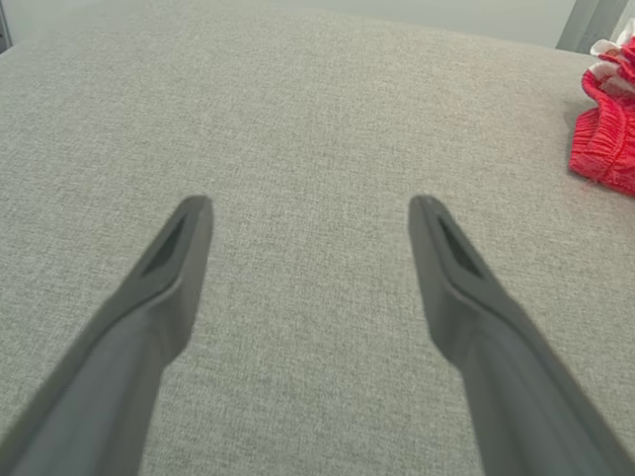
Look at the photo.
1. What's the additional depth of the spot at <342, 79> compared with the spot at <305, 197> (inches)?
3.7
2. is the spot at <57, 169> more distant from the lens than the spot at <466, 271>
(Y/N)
Y
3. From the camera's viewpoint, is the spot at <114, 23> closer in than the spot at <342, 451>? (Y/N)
N
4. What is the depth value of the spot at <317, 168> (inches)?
11.1
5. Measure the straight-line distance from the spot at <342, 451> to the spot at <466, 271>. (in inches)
5.1
